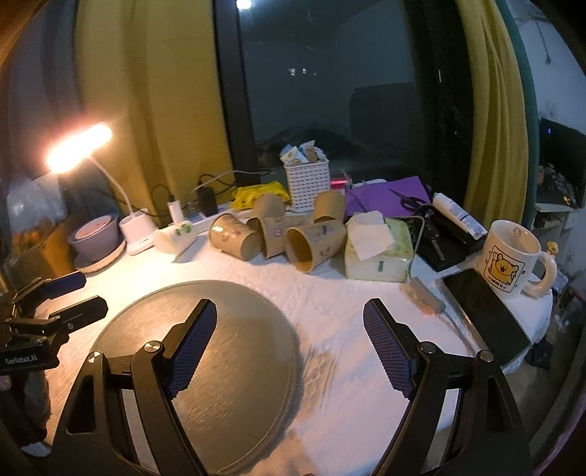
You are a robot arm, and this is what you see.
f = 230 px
> Which is the far one, the surface at (363, 130) or the surface at (230, 354)?
surface at (363, 130)
> Distance of the surface at (175, 248) from the lens? [millimetres] Roughly is fine. Leave out the unit.
402
> how far away is the surface at (218, 57) from the camera in this shot
[millimetres] Roughly is fine. Leave out the unit.
418
> Between the surface at (175, 248) and the surface at (282, 52), how far is it? [millimetres] Roughly is fine. Leave out the unit.
599
